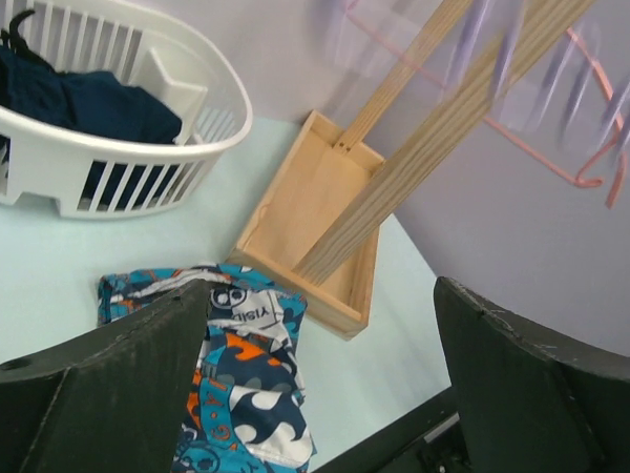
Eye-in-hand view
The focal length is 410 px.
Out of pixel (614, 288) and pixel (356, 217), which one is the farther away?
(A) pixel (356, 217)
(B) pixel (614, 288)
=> (B)
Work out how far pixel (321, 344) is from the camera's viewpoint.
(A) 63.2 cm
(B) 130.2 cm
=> (A)
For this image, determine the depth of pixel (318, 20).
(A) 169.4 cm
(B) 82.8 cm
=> (B)
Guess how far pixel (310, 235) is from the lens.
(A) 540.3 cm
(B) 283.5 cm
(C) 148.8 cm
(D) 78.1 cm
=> (D)
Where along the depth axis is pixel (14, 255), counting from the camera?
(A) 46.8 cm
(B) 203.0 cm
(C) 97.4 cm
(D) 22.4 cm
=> (A)
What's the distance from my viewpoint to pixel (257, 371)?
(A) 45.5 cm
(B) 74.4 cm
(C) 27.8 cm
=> (A)
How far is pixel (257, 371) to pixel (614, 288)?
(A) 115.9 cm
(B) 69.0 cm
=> (B)
